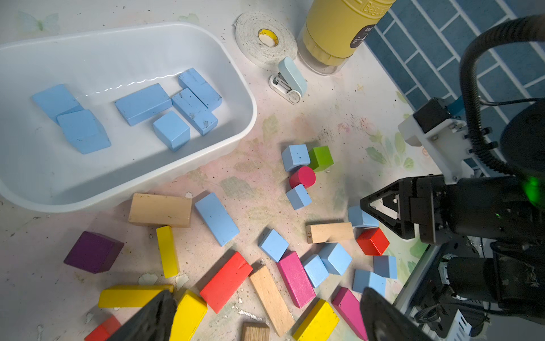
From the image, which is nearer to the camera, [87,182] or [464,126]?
[464,126]

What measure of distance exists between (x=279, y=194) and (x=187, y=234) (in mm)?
137

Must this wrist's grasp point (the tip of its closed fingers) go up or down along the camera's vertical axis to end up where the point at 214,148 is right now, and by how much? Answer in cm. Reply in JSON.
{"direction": "up", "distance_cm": 8.5}

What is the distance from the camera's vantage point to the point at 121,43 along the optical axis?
0.221m

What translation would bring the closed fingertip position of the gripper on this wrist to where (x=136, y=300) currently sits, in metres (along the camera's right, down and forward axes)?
(-0.126, 0.056, 0.088)

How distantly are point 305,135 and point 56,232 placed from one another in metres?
0.345

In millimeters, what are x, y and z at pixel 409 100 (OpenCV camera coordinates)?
(407, -218, 541)

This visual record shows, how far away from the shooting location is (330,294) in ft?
0.907

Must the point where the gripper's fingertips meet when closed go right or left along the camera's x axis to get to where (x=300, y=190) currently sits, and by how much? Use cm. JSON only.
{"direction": "right", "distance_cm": 4.8}

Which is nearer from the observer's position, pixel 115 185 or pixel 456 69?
pixel 115 185

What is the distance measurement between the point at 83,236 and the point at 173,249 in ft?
0.266

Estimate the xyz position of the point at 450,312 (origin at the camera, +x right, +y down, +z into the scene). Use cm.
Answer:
(31.3, 20.6, 32.3)

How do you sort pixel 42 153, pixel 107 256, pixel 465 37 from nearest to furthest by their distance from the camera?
1. pixel 107 256
2. pixel 42 153
3. pixel 465 37

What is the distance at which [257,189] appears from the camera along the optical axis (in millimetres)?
283

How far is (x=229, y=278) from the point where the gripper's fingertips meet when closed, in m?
0.148

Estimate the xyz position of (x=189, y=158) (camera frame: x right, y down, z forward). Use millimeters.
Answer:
(-80, -23, 199)

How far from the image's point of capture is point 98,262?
182 millimetres

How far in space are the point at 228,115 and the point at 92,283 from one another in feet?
0.818

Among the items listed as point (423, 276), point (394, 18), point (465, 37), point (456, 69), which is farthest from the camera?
point (394, 18)

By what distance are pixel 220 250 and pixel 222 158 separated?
0.119m

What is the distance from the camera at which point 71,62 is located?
0.679 ft

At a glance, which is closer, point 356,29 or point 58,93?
point 58,93

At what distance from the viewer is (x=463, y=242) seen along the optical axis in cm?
37.9

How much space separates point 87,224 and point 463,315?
582mm

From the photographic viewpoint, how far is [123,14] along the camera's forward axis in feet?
0.947

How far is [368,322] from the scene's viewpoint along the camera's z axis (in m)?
0.086

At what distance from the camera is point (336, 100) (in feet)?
1.288
